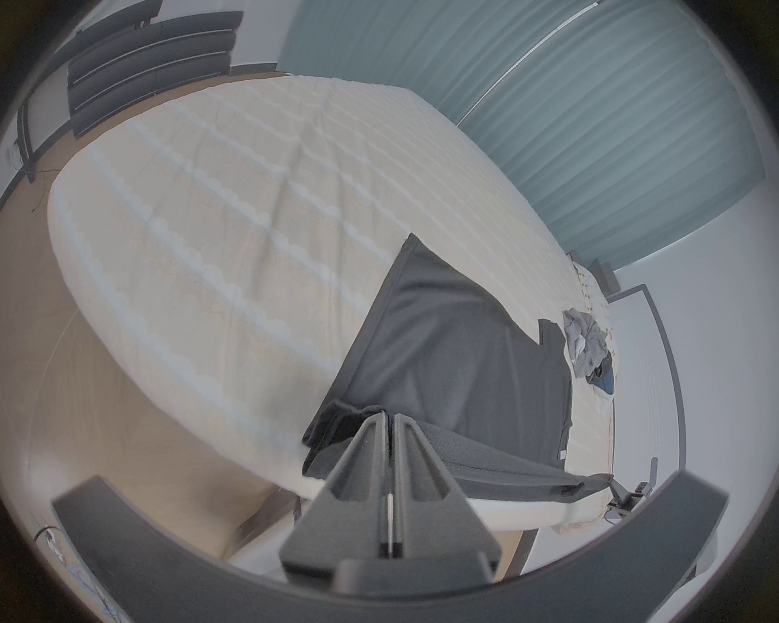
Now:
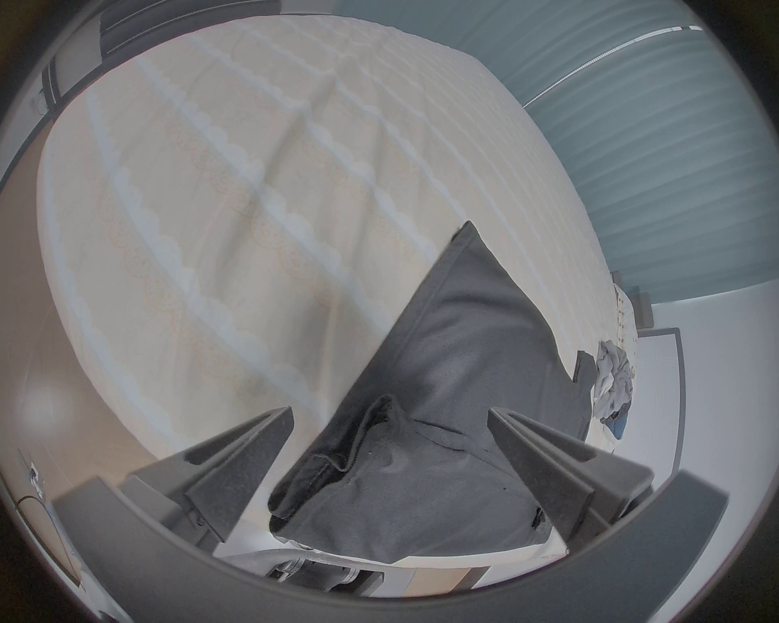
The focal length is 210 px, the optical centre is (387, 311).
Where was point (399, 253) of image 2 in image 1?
[366, 262]
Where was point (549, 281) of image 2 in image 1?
[494, 267]
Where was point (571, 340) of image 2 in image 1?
[528, 311]
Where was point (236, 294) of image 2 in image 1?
[266, 297]
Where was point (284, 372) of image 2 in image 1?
[304, 343]
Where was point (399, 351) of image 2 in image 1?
[378, 322]
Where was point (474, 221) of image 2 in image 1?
[416, 232]
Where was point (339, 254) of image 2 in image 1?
[327, 267]
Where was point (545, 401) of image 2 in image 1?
[513, 360]
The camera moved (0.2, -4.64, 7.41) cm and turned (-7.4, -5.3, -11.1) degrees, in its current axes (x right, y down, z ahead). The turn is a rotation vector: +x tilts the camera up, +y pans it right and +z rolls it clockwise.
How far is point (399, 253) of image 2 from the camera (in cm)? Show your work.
Same point in image 1: (366, 262)
Lens distortion: small
With the camera's turn undone = (366, 262) rotated by (7.4, 5.3, 11.1) degrees = (398, 231)
Shift in y = 231 - 253 = -22 px
Pixels from centre = 231 - 311 = -80 px
Depth = (focal length * move down - pixels from centre * move ahead) / shift = (210 * (-4.64) - (-80) * 7.41) / (-22) = (-974.4 - (-592.8)) / (-22) = -381.6 / (-22) = 17.3 cm
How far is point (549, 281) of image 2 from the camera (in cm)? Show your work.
Same point in image 1: (494, 267)
Lens distortion: too large to triangulate
Depth by eye ≈ 31.2 cm
